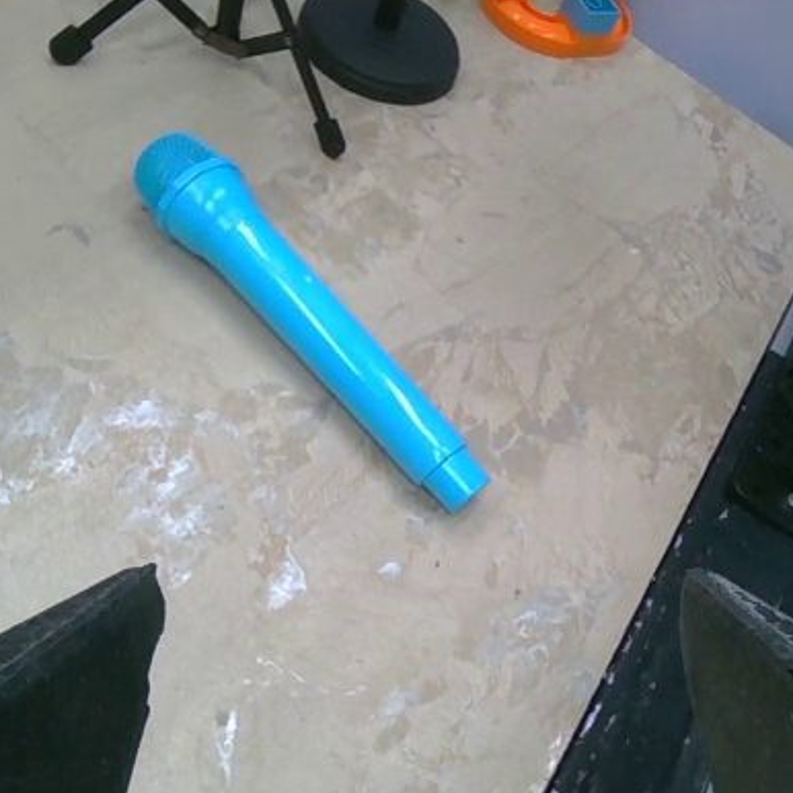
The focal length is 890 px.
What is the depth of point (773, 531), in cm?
48.1
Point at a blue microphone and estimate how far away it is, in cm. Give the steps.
Pixel: (190, 183)
Edges: (149, 146), (484, 485)
Size in pixels = sqrt((484 - 149)^2 + (485 - 146)^2) = 477 px
True size ≈ 23.0 cm
Distance from the camera = focal length * true size / size in pixels = 890 * 23.0 / 477 = 42.9 cm
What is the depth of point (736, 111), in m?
0.71
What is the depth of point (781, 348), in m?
0.57
